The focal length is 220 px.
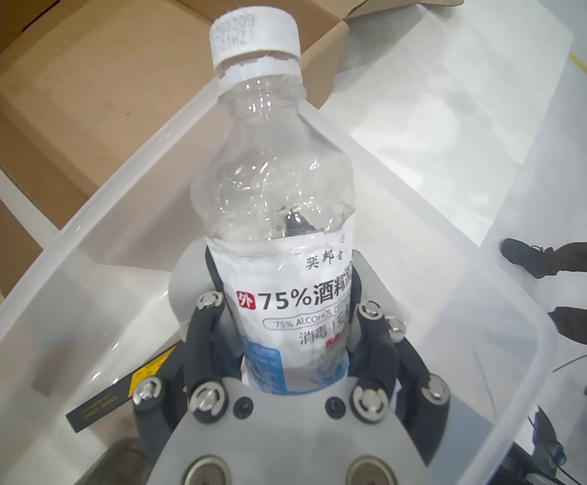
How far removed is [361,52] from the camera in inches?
8.48

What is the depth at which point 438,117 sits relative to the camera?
21.3 cm

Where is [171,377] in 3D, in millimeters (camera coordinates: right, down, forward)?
(-41, 43, 73)

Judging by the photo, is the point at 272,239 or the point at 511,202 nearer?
the point at 272,239

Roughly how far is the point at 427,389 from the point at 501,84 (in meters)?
0.35

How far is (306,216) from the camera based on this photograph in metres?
0.07

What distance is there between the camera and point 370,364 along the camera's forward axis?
70mm

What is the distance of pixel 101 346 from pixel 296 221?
18.3cm

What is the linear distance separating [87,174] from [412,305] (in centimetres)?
29.8

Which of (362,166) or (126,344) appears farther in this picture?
(362,166)

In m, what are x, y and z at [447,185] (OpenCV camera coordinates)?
(0.150, -0.064, 0.204)

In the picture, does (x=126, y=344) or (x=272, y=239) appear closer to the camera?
(x=272, y=239)

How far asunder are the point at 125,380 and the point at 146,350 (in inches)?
0.97

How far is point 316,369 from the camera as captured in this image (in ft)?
0.32

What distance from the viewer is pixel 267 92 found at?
0.07m

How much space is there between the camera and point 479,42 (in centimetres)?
23.5

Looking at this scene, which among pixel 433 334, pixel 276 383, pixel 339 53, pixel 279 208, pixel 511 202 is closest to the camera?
pixel 279 208

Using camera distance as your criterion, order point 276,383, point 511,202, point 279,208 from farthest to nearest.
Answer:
1. point 511,202
2. point 276,383
3. point 279,208

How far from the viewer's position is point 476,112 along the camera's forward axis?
0.22 meters

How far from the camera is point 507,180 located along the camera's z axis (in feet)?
0.69

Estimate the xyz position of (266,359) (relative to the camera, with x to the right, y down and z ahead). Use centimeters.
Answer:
(-1.0, 4.6, 9.3)

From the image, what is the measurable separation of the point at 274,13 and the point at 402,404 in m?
0.13

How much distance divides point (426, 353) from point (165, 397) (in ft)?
0.64
